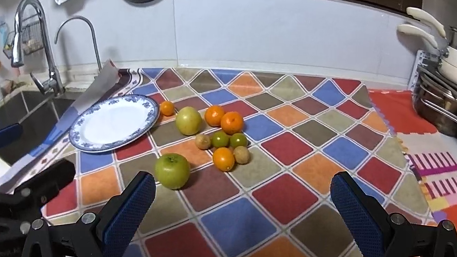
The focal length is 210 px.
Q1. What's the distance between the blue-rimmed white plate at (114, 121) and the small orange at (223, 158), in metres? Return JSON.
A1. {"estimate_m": 0.283}

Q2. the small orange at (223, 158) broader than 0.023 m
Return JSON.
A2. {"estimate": true}

